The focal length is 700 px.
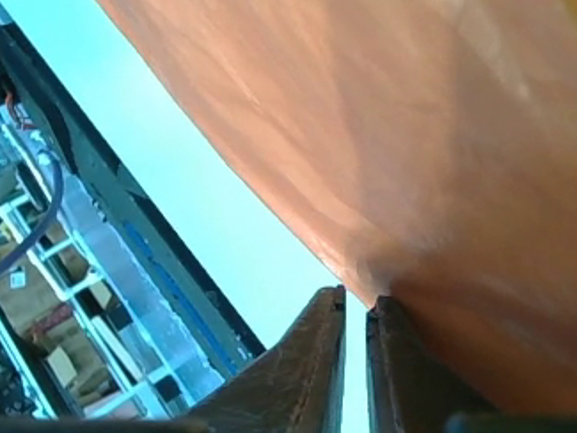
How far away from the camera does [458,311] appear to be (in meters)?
0.12

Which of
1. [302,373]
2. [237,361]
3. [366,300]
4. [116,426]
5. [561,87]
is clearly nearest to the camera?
[116,426]

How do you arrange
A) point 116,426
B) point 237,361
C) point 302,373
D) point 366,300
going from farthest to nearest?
1. point 237,361
2. point 366,300
3. point 302,373
4. point 116,426

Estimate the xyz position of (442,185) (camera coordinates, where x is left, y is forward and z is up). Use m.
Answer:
(-0.023, 0.101, 0.005)

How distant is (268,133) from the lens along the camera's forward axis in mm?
150

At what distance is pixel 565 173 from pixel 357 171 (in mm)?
50

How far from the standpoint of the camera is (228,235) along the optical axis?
254 mm

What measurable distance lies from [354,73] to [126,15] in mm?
104

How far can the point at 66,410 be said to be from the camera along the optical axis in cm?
368.0

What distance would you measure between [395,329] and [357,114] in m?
0.04

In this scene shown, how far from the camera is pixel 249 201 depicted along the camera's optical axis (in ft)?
0.70

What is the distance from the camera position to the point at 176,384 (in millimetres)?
835

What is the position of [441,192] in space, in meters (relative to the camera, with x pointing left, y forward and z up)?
(-0.023, 0.103, 0.004)

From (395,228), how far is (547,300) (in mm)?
35

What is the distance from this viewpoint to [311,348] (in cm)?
10.8

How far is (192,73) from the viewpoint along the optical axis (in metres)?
0.17

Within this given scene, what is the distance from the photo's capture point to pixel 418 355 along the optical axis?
4.06 inches

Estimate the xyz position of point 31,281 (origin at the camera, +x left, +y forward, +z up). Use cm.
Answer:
(137.7, 391.7, -35.1)

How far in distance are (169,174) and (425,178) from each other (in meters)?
0.19

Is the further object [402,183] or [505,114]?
[402,183]

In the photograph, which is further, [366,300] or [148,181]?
[148,181]

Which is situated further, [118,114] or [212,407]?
[118,114]
